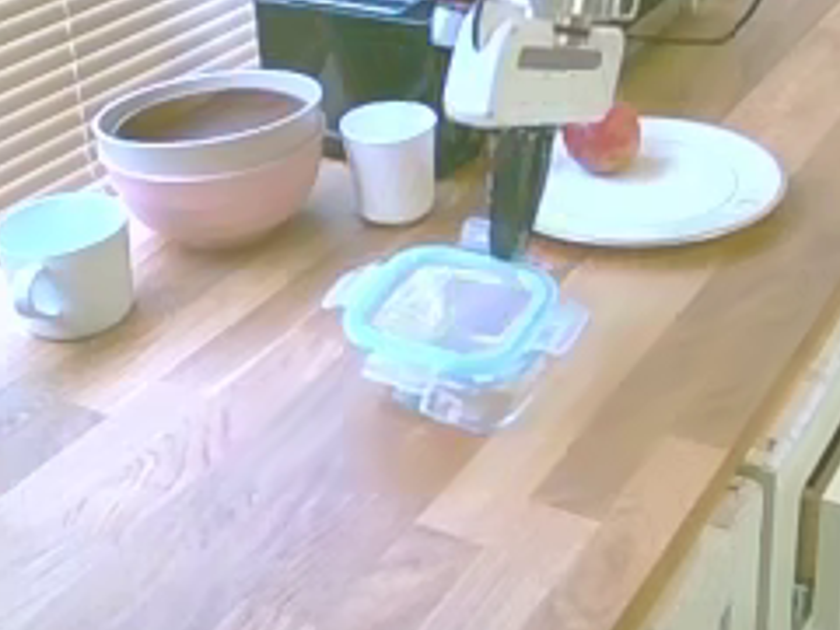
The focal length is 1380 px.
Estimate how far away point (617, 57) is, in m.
1.019
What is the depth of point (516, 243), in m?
0.974
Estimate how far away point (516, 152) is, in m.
0.954
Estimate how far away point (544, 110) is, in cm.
94.2
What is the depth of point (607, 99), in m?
1.026
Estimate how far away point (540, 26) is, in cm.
90.9
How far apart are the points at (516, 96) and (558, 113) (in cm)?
6.8
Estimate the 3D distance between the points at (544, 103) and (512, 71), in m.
0.056
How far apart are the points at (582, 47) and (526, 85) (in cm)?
8.4
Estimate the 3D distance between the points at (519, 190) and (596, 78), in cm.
10.9
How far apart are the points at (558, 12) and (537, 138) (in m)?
0.094
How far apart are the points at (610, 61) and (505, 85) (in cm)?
15.5
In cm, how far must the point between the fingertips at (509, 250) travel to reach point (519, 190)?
5.0
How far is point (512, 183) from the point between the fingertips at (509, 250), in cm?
5.3
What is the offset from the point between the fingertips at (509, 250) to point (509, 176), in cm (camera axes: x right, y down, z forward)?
-0.1, -5.2, -2.5
